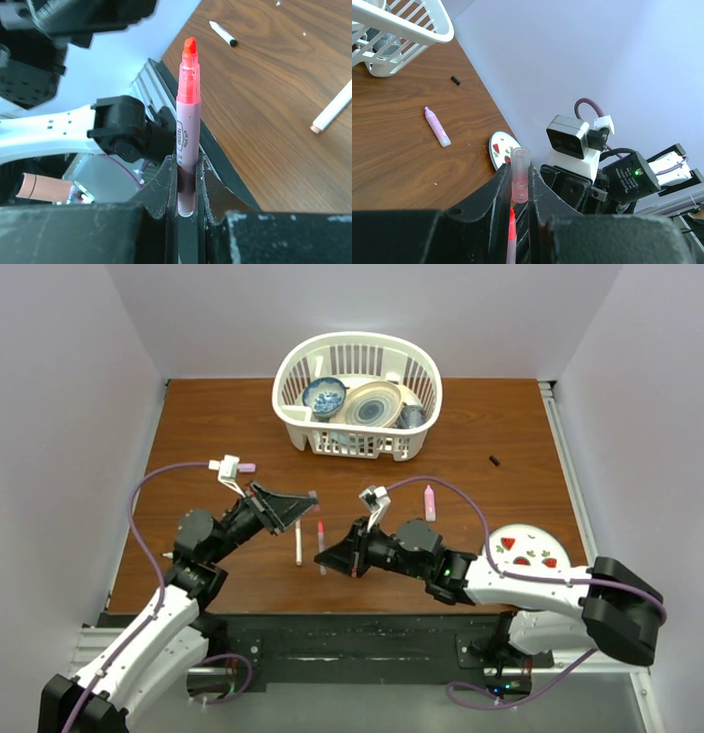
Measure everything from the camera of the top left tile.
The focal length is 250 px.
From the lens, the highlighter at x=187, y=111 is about 108 mm away.
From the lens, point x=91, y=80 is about 649 mm away.
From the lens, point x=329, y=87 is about 282 mm away.
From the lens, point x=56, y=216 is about 35 mm away.
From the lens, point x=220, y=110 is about 407 mm away.
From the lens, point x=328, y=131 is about 267 mm away.
